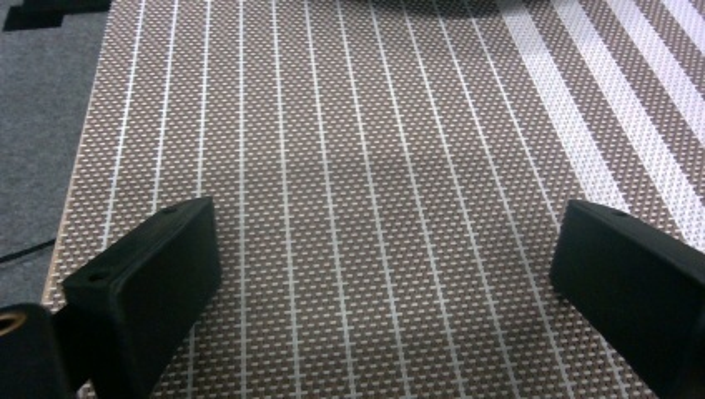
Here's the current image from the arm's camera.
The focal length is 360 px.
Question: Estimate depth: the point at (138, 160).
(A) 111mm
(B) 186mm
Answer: (A) 111mm

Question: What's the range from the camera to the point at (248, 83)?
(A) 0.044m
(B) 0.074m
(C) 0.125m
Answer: (C) 0.125m

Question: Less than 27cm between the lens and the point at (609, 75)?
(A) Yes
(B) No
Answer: (A) Yes

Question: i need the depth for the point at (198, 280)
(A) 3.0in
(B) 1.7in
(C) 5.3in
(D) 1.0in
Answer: (A) 3.0in

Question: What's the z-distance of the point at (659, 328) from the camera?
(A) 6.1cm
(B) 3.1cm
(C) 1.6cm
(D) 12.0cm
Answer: (A) 6.1cm

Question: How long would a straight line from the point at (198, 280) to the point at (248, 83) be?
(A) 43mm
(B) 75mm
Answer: (B) 75mm

